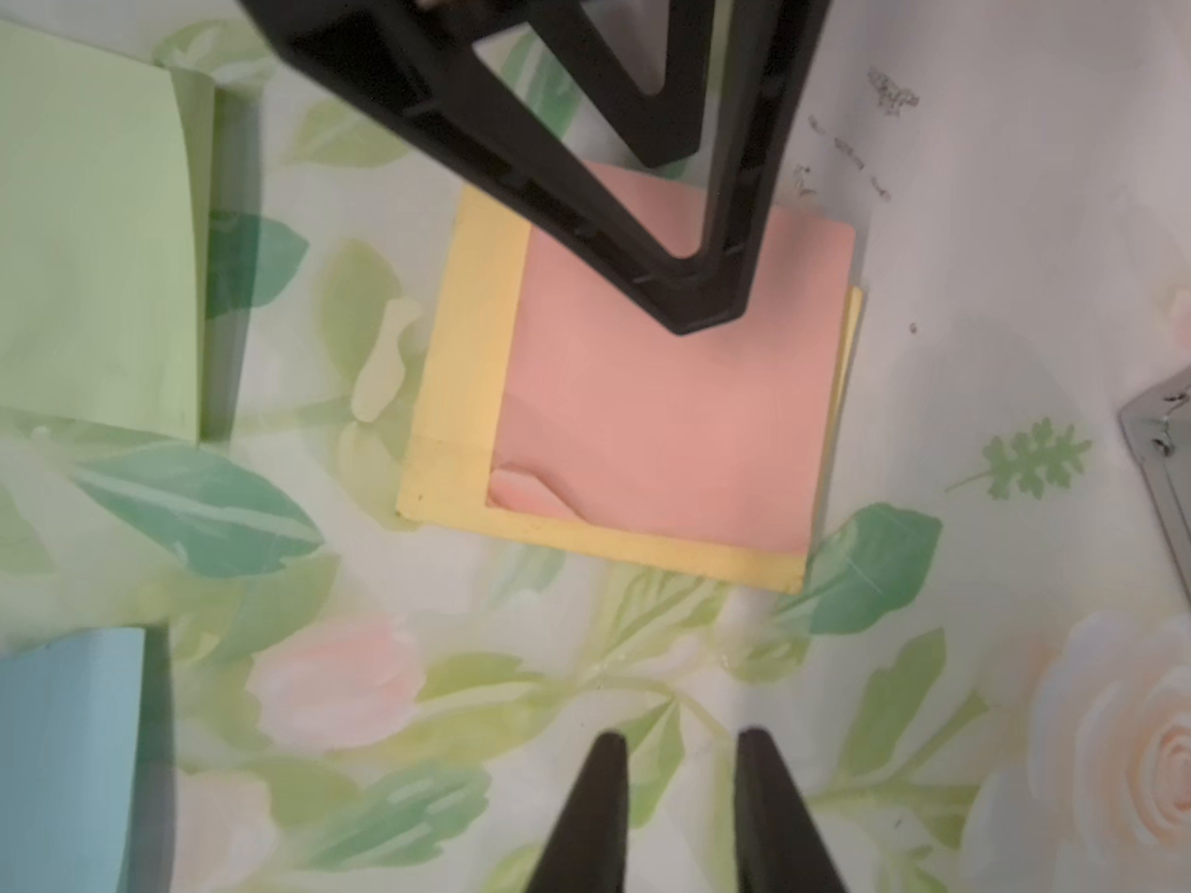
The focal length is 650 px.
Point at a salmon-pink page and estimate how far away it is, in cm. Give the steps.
Position in the image: (655, 433)
Opposite edges: (513, 340), (833, 389)
Span in the image = sqrt((833 - 513)^2 + (389 - 340)^2) = 324 px
Real span: about 7.7 cm
Distance = focal length * real span / span in the image = 650 * 7.7 / 324 = 15.4 cm
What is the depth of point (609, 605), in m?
0.17
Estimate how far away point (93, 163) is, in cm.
14.8
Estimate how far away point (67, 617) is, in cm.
15.0
